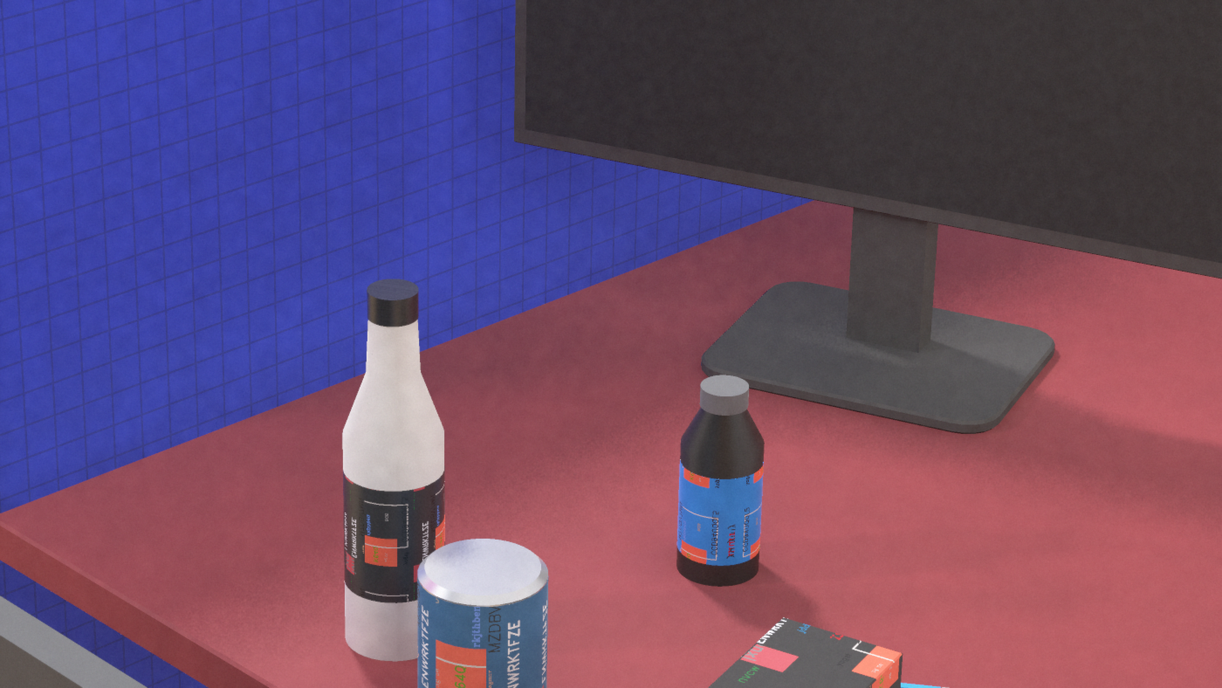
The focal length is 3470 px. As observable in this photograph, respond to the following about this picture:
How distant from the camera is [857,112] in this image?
2.396m

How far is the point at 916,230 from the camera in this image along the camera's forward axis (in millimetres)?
2424

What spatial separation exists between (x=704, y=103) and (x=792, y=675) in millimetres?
620

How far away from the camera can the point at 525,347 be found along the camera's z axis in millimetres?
2478

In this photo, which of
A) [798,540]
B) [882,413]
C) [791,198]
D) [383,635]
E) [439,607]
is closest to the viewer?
[439,607]

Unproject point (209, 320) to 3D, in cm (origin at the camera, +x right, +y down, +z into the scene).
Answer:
(-28.3, -1.6, 245.5)

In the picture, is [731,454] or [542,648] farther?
[731,454]

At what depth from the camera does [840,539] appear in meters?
2.231

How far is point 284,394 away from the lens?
253.2 centimetres

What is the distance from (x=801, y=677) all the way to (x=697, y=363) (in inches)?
21.86

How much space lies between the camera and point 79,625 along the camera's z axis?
8.076 feet

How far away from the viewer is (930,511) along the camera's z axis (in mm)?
2268

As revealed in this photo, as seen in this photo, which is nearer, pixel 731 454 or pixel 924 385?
pixel 731 454

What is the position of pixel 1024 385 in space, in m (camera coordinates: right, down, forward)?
(0.288, 0.029, 2.422)

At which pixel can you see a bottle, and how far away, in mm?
(390, 480), 2029 mm

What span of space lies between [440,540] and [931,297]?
0.536 m

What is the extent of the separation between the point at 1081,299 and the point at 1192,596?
44.3 cm

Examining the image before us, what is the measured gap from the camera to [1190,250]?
7.649ft
